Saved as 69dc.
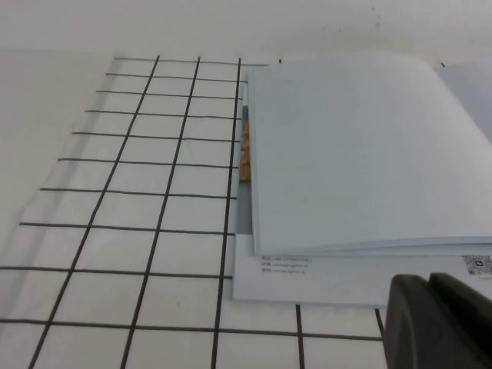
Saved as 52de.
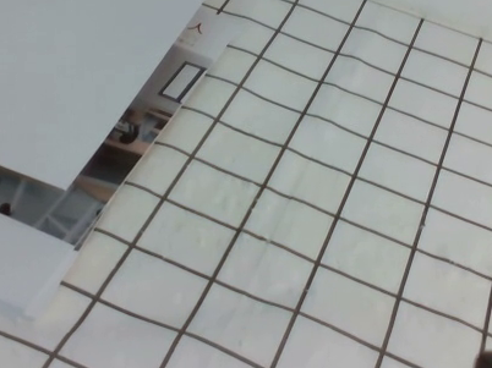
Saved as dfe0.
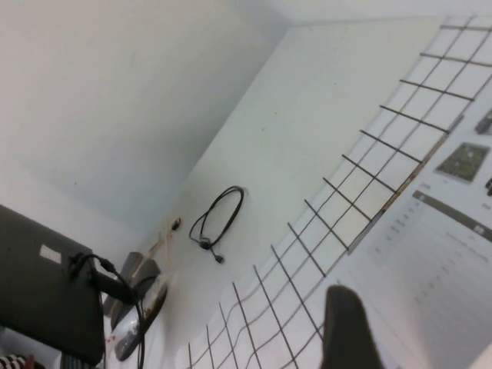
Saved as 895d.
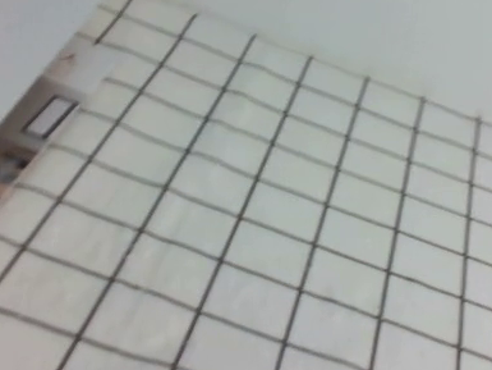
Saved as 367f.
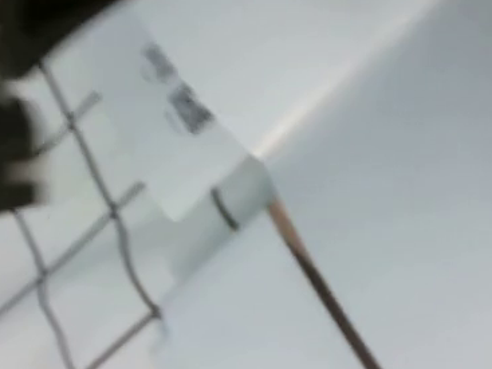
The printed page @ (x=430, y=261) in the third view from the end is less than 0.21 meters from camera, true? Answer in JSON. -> {"value": false}
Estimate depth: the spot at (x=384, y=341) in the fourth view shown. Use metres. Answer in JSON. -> {"value_m": 0.405}
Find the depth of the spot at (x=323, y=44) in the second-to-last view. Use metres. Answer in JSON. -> {"value_m": 0.589}
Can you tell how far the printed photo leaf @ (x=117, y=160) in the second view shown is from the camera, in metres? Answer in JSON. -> {"value_m": 0.416}
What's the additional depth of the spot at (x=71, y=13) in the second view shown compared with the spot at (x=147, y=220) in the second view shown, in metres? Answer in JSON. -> {"value_m": 0.073}
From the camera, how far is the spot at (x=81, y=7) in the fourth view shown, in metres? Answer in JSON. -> {"value_m": 0.513}
